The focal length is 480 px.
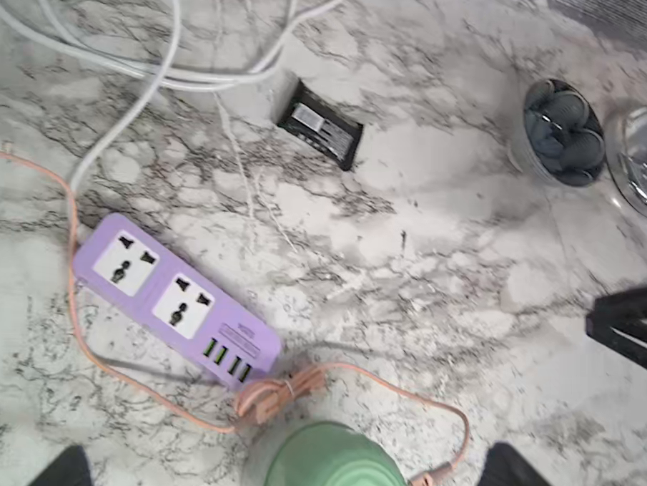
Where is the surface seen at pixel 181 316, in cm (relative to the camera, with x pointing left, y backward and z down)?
(10.0, -33.3, 4.7)

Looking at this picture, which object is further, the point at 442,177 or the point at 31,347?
the point at 442,177

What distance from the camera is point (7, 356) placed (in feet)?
1.008

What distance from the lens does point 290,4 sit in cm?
45.1

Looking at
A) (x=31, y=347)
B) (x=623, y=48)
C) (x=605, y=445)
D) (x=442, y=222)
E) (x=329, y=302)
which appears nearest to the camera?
(x=31, y=347)

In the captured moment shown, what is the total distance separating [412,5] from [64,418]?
0.500 metres

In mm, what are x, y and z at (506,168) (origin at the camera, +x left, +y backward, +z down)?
(-198, -545, -79)

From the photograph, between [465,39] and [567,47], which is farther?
[567,47]

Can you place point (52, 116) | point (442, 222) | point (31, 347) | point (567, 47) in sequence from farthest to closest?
point (567, 47), point (442, 222), point (52, 116), point (31, 347)

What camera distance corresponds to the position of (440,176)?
50.2cm

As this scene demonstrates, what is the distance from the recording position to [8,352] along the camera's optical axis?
0.308 metres

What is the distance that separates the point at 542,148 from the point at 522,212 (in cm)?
7.4

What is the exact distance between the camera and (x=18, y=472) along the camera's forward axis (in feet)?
0.991

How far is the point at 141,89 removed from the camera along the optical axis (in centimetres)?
37.8

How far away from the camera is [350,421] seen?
0.411 metres

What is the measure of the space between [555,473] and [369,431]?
0.668 ft

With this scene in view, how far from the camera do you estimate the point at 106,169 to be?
0.354 m

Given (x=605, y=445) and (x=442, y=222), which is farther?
(x=605, y=445)

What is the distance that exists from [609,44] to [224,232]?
0.611m

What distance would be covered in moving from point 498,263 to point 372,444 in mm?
279

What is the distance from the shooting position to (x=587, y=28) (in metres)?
0.666

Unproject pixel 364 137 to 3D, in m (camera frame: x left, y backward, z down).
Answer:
(-0.038, -0.469, -0.098)

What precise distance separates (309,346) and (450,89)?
0.308m
